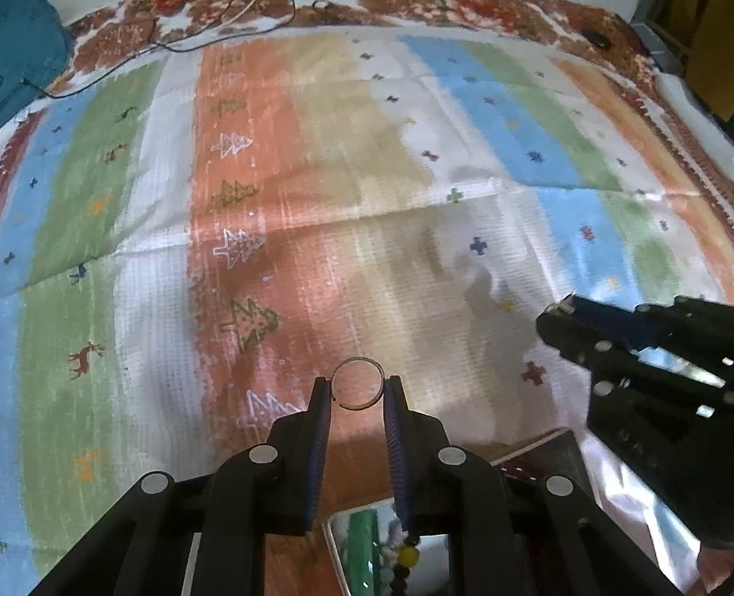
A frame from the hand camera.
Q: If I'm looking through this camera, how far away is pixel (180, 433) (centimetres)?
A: 19.2 centimetres, roughly.
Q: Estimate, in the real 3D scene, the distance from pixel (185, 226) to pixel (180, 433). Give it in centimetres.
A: The distance is about 16.7 centimetres.
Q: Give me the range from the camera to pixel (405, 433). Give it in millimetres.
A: Close to 88 millimetres.
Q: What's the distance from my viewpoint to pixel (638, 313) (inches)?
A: Estimated at 5.3 inches.
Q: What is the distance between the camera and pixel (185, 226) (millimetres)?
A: Close to 265 millimetres.
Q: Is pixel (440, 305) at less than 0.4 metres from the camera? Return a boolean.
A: True
